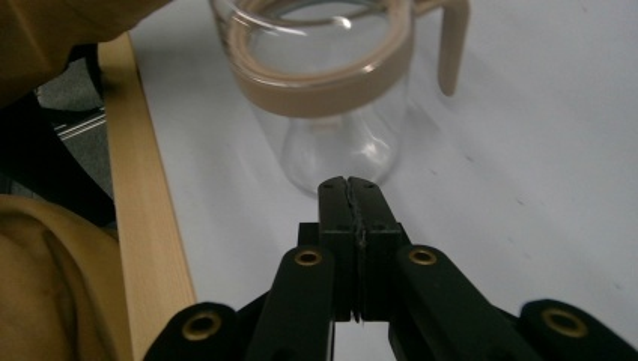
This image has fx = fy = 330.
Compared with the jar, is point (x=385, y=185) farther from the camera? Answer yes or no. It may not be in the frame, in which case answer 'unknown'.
Yes
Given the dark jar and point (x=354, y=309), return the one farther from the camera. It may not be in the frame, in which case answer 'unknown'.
unknown
